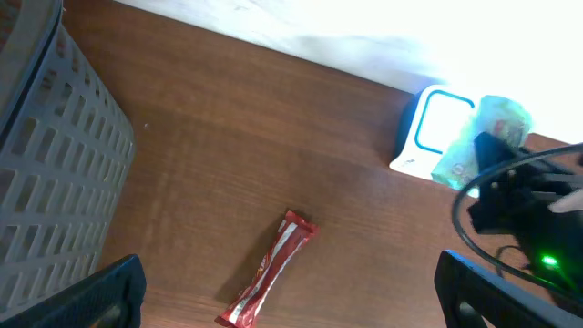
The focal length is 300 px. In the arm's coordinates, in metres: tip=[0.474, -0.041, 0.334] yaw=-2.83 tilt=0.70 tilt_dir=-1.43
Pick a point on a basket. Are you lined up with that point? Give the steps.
Basket: pixel (67, 144)
Going straight down, the gripper lands at: (256, 242)
Offset right in the picture ≈ -0.170 m
Offset up in the picture ≈ 0.083 m
Picture right, in the arm's axes = (cos(yaw), sin(yaw)) = (cos(-2.83), sin(-2.83)) = (-0.952, -0.307)
Picture up, in the arm's axes = (-sin(yaw), cos(yaw)) = (0.307, -0.952)
Move = offset right × picture right + offset up × picture up = -0.170 × (-0.952, -0.307) + 0.083 × (0.307, -0.952) = (0.187, -0.027) m
Goal = tip + move = (0.474, -0.041) + (0.187, -0.027) = (0.661, -0.068) m
Distance to move = √(0.187² + (-0.027)²) = 0.189 m
Lined up (within 0.02 m)? 0.189 ≥ 0.02, so no
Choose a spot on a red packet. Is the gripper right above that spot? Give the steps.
Red packet: pixel (296, 230)
Going straight down, the gripper lands at: (256, 242)
Offset right in the picture ≈ 0.058 m
Offset up in the picture ≈ 0.017 m
Picture right, in the arm's axes = (cos(yaw), sin(yaw)) = (cos(-2.83), sin(-2.83)) = (-0.952, -0.307)
Picture up, in the arm's axes = (-sin(yaw), cos(yaw)) = (0.307, -0.952)
Move = offset right × picture right + offset up × picture up = 0.058 × (-0.952, -0.307) + 0.017 × (0.307, -0.952) = (-0.050, -0.034) m
Goal = tip + move = (0.474, -0.041) + (-0.050, -0.034) = (0.424, -0.075) m
Distance to move = √((-0.050)² + (-0.034)²) = 0.060 m
Lined up (within 0.02 m)? 0.060 ≥ 0.02, so no
